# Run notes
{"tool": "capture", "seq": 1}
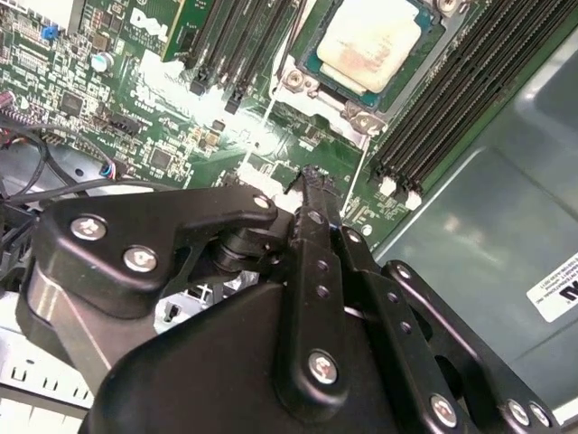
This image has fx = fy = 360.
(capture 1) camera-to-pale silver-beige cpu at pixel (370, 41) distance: 18.2 cm
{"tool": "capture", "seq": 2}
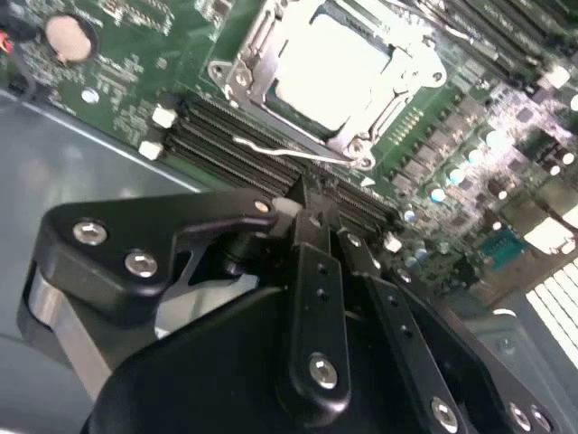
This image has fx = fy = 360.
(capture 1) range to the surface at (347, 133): 20.5 cm
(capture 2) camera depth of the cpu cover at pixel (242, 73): 17.3 cm
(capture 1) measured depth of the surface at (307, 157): 22.7 cm
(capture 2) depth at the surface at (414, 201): 21.8 cm
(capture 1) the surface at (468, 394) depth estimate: 9.0 cm
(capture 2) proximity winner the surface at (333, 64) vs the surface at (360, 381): the surface at (360, 381)
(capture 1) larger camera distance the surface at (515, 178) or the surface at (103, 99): the surface at (103, 99)
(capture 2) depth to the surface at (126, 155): 19.7 cm
